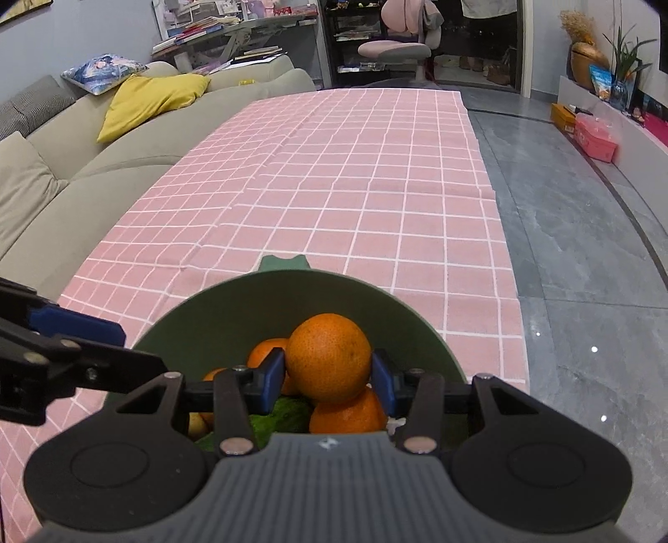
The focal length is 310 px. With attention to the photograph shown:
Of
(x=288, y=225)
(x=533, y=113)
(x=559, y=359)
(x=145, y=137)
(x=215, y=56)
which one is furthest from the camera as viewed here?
(x=533, y=113)

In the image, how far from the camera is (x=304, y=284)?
181mm

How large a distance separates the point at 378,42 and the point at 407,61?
0.248 m

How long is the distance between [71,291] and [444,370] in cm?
48.6

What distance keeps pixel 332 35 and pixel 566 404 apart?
2774mm

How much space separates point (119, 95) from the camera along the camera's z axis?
94.7 centimetres

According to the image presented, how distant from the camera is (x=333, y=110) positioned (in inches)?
24.54

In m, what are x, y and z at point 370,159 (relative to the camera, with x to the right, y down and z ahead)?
(0.059, -0.179, 0.433)

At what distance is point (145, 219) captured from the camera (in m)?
0.430

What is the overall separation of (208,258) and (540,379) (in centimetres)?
69.5

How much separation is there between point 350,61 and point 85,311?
2.745 metres

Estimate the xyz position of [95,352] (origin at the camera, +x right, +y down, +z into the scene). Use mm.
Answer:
(-89, 27, 92)

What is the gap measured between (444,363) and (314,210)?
0.877ft

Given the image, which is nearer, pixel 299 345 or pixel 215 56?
pixel 299 345

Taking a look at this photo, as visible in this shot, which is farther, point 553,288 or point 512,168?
point 512,168

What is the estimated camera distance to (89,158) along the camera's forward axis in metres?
0.888

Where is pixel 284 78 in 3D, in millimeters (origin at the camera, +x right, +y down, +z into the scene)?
(-203, -906, 1169)

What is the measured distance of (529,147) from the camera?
1.275m

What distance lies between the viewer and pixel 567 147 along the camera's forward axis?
4.142 feet

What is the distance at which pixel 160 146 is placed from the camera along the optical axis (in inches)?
27.53

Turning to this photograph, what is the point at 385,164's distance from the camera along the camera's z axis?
0.416m

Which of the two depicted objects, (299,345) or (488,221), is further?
(488,221)

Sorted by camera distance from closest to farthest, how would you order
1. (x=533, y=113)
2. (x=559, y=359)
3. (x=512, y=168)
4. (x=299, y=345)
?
1. (x=299, y=345)
2. (x=559, y=359)
3. (x=512, y=168)
4. (x=533, y=113)
